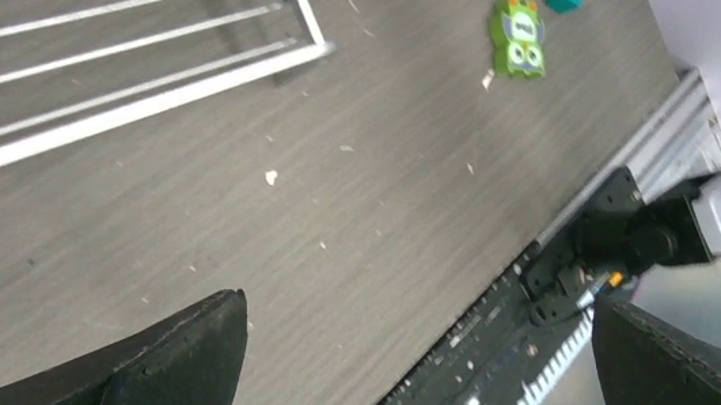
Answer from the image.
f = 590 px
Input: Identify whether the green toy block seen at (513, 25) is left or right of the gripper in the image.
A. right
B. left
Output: A
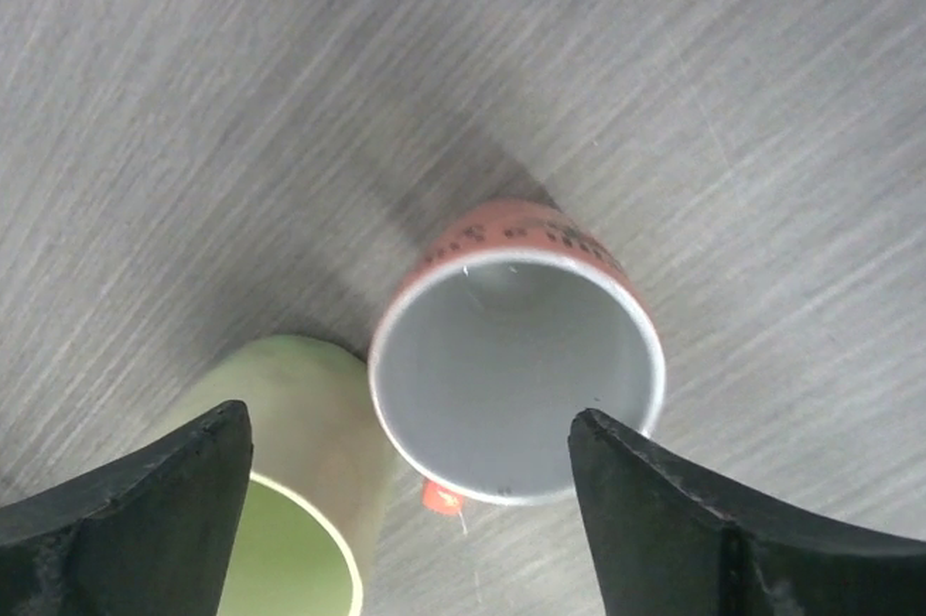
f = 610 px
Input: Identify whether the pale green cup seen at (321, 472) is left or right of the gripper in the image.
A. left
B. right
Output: A
